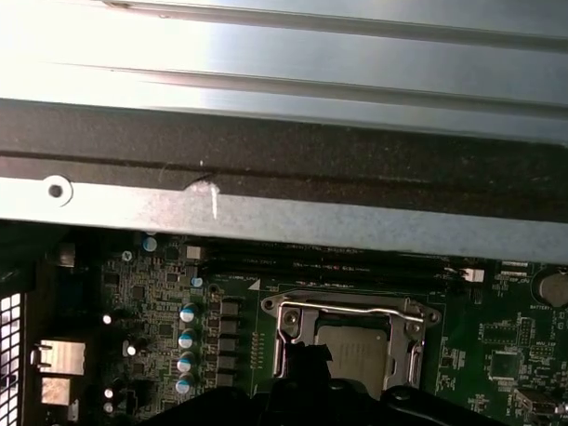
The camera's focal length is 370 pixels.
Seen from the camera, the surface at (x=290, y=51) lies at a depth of 22 centimeters.
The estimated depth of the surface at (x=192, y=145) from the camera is 6 centimeters.
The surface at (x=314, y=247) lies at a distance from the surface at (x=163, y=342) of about 10 centimeters.
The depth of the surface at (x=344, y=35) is 22 centimeters.
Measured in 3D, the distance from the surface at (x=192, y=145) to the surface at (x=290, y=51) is 19 centimeters.
